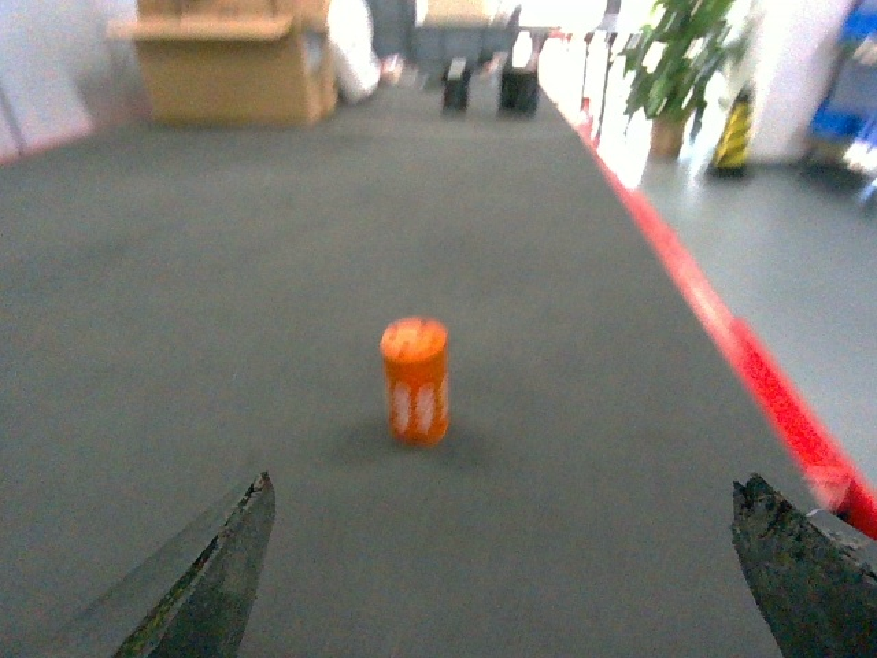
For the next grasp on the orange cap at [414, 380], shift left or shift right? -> Left
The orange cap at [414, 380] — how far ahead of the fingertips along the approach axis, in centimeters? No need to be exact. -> 22 centimeters
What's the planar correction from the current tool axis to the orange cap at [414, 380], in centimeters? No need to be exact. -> Left 3 centimeters, then down 13 centimeters
